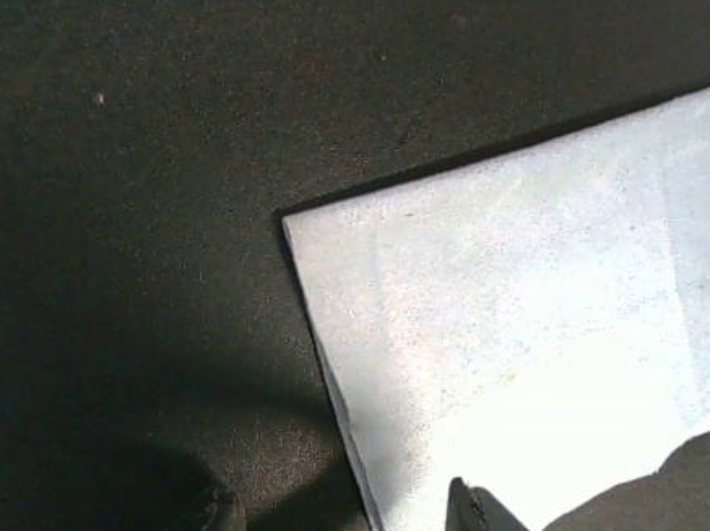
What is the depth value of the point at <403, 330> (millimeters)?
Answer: About 105 mm.
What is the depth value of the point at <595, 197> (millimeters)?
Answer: About 118 mm.
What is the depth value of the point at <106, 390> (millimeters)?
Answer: About 87 mm.
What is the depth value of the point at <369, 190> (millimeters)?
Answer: About 100 mm.
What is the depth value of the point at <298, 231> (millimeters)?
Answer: About 95 mm.
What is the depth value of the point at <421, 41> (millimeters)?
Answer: About 101 mm.
